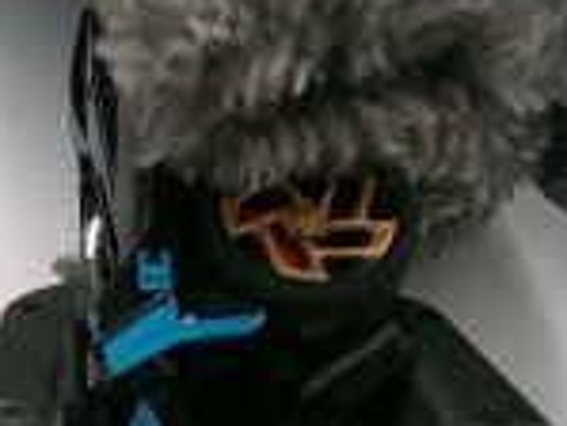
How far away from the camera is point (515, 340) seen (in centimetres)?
15.6

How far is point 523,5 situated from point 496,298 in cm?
8.7

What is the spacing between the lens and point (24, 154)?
0.164 meters

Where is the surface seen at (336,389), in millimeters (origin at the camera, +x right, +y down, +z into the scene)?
(5, 18, 83)

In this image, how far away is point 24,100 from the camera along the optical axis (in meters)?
0.172

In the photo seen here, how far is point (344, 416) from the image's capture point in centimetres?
8.4

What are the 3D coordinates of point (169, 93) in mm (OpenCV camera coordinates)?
(-9, -10, 67)

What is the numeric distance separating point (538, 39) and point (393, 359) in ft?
0.109

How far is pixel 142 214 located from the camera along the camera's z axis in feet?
0.278

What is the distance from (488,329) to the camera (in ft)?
0.515

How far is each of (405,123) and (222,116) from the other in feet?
0.052

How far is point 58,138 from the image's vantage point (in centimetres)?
16.6

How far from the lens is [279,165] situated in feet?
0.227

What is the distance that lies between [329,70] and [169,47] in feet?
0.043

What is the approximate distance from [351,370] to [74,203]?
89mm

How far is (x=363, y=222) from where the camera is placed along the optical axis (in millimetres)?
82

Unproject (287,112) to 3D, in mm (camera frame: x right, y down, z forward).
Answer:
(0, -8, 69)

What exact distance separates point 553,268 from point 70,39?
11.1 cm
